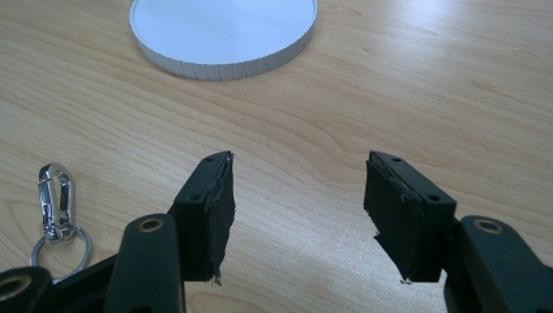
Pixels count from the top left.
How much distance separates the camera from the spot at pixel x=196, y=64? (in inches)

8.5 inches

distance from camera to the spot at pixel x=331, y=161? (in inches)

7.3 inches

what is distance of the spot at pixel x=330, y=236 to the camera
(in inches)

6.3 inches

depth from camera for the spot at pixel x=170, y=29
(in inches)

9.4 inches

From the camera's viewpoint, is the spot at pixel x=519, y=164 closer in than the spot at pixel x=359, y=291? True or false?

False

